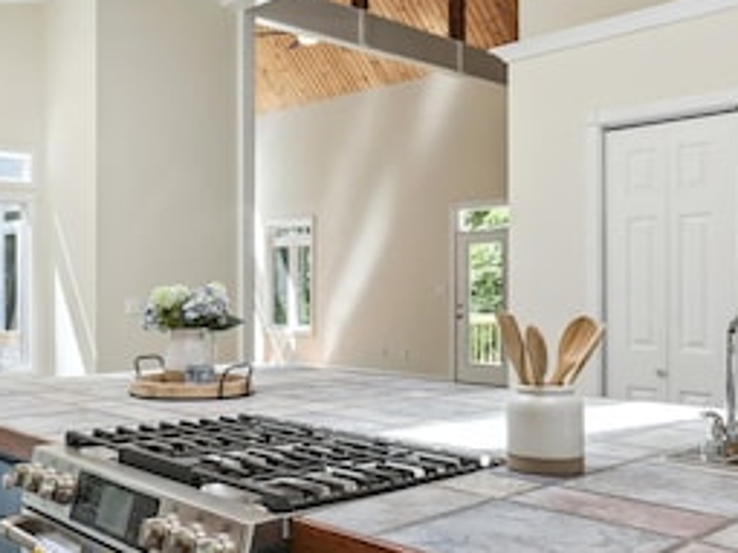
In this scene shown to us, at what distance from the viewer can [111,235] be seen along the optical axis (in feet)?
21.6

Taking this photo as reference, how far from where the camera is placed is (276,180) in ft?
42.5

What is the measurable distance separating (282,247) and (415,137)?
8.92ft

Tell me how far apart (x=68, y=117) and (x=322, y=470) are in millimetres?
6067

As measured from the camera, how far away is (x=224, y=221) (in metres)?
6.97

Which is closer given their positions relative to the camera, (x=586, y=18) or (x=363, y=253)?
(x=586, y=18)

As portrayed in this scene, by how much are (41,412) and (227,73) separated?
5.05m

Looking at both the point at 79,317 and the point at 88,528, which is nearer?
the point at 88,528

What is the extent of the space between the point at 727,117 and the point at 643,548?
3.18 meters

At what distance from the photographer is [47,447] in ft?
6.00

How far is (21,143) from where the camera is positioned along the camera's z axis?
7.25m

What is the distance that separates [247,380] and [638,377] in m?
2.26

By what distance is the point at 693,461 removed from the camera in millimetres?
1789

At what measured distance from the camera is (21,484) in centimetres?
181

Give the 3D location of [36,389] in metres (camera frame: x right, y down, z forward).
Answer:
(-1.02, 0.34, 2.77)

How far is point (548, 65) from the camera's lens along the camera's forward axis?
469cm

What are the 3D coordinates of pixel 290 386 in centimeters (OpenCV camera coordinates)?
(-25, 35, 294)

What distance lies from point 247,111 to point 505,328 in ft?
18.7

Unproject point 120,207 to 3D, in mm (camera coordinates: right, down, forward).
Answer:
(-1796, -496, 6620)

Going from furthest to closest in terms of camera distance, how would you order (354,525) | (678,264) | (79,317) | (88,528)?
1. (79,317)
2. (678,264)
3. (88,528)
4. (354,525)

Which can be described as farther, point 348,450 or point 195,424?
point 195,424

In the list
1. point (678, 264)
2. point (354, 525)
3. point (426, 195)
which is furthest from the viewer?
point (426, 195)

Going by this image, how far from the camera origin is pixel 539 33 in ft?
16.6
